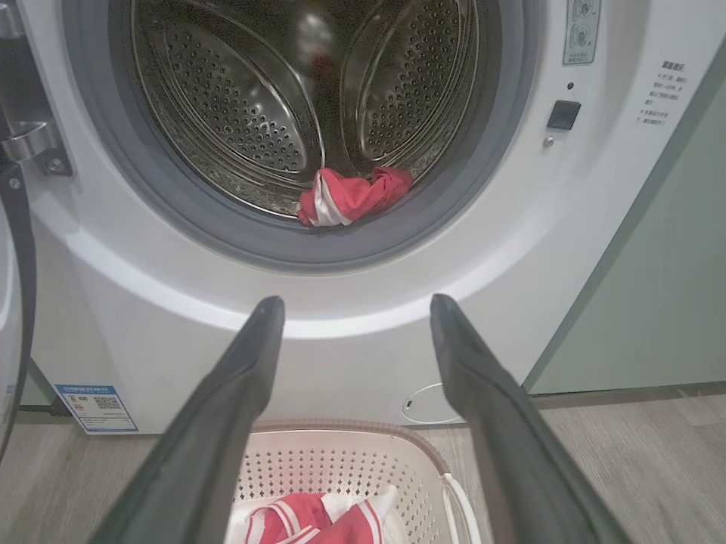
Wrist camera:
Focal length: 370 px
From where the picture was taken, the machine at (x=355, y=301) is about 421 mm away.
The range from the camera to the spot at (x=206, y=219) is 345 mm.
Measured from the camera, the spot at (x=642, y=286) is 450 mm away.
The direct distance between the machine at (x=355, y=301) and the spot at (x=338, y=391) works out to 148 mm.
